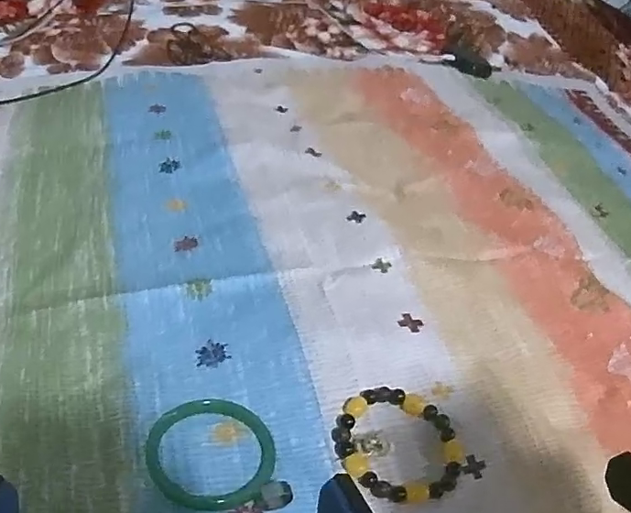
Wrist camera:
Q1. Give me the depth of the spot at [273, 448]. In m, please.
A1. Roughly 0.313m

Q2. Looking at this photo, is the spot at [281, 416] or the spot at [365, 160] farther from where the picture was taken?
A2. The spot at [365, 160]

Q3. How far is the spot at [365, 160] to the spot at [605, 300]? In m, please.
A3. Roughly 0.270m

